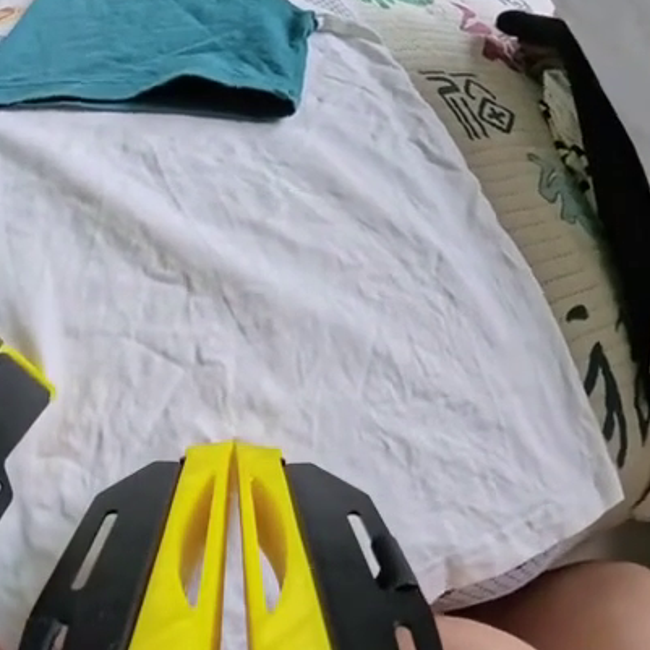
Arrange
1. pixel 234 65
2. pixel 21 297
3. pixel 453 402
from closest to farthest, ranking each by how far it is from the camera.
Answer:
pixel 21 297, pixel 453 402, pixel 234 65

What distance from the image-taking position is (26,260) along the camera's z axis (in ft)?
0.727

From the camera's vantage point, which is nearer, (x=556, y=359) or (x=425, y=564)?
(x=425, y=564)

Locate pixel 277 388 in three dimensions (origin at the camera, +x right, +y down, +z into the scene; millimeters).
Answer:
(-23, 31, 228)

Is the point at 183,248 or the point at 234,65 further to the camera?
the point at 234,65

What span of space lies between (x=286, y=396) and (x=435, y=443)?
85 mm

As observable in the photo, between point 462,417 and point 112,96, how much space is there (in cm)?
30.7

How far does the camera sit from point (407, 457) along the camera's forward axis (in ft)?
0.762

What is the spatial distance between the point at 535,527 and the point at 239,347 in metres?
0.197

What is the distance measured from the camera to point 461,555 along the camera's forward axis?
22.0 cm

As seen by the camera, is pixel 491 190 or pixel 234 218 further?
pixel 491 190

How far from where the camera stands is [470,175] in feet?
1.146

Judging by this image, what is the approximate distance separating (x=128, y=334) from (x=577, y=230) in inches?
14.67

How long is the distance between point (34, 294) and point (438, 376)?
22.6cm

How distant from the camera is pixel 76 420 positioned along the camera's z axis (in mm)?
193

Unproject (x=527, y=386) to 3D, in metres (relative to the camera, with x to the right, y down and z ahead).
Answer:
(0.127, 0.032, 0.276)

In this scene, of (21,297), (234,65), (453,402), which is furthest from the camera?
(234,65)

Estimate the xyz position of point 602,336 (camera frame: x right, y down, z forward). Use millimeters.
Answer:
(222, -4, 342)

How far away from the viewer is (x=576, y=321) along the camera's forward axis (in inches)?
13.52

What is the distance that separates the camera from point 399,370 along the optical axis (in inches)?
9.92

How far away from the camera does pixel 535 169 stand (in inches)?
15.99

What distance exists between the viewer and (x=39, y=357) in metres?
0.200

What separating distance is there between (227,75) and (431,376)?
0.240 metres
